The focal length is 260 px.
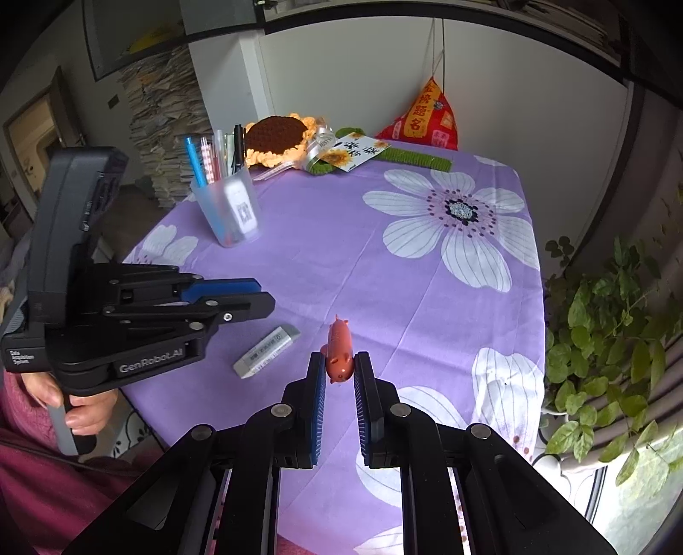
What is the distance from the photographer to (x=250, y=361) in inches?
8.15

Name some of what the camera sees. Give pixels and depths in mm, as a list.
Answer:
- orange pig-shaped toy pen [339,349]: 125 mm

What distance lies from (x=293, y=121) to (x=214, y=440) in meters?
0.52

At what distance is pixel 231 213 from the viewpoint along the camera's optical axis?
274mm

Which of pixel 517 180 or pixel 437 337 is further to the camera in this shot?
pixel 517 180

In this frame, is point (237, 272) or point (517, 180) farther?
point (517, 180)

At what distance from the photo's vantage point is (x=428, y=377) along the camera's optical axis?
19.0 centimetres

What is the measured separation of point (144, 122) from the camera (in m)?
0.90

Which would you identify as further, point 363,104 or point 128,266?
point 363,104

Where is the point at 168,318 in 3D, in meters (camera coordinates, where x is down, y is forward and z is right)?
(0.013, 0.112, -0.086)

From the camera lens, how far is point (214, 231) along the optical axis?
0.30 m

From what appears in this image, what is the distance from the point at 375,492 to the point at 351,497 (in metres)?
0.02

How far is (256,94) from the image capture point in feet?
2.01

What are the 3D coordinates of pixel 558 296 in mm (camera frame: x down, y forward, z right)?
(10, 426, 477)

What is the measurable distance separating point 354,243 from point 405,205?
3.91 inches

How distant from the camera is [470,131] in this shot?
53.0 cm

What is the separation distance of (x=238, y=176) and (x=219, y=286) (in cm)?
15.0

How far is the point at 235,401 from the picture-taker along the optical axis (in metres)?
0.19
